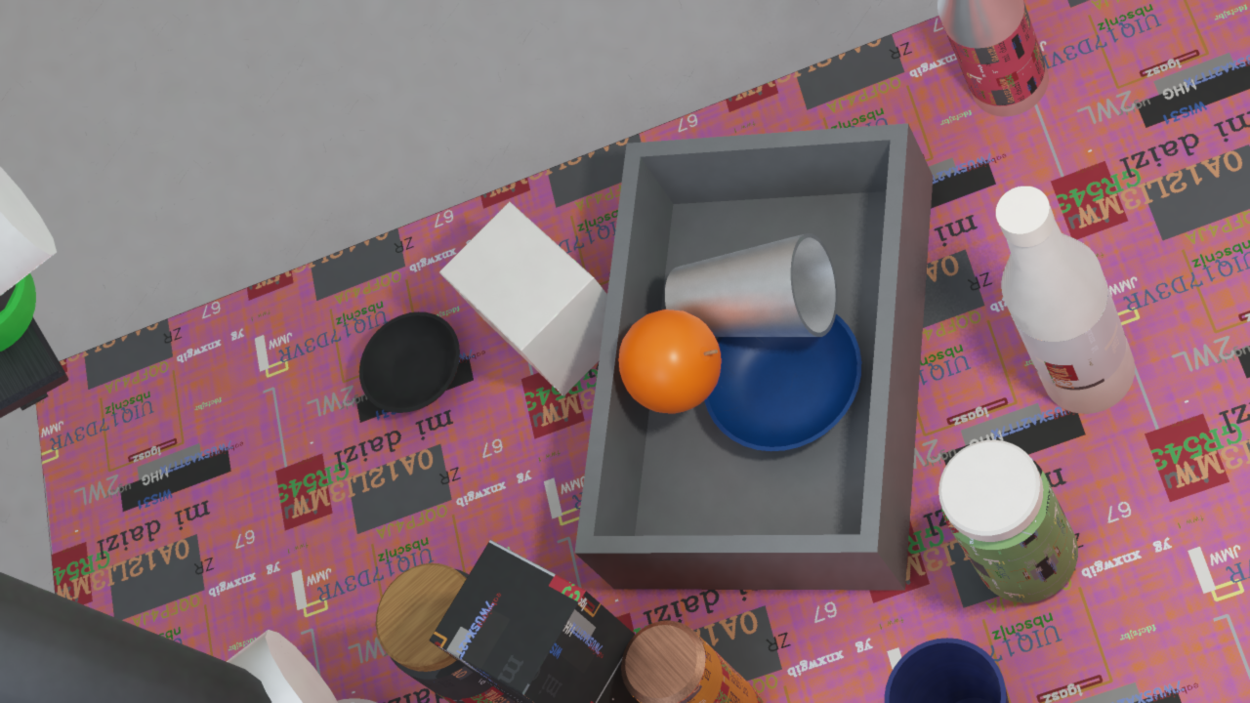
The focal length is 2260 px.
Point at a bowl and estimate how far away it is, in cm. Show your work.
Position in the image: (409, 362)
Edges: (386, 409), (433, 314)
Apparent size = sqrt((433 - 386)^2 + (409 - 314)^2) = 106 px
Actual size: about 7.7 cm
Distance = focal length * actual size / apparent size = 2260 * 7.7 / 106 = 164.2 cm
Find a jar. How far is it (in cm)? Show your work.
Position in the image: (1008, 520)
Edges: (960, 545), (1056, 497)
Apparent size = sqrt((1056 - 960)^2 + (545 - 497)^2) = 107 px
Actual size: about 6.2 cm
Distance = focal length * actual size / apparent size = 2260 * 6.2 / 107 = 131.0 cm
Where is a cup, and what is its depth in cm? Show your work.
Position in the image: (760, 290)
Edges: (666, 285), (836, 285)
Apparent size = 836 - 666 = 170 px
Actual size: about 11.4 cm
Distance = focal length * actual size / apparent size = 2260 * 11.4 / 170 = 151.6 cm
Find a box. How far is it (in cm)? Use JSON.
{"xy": [534, 634], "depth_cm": 129.2}
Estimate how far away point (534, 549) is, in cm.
155.4
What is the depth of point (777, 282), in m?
1.464
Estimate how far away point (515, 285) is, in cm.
154.9
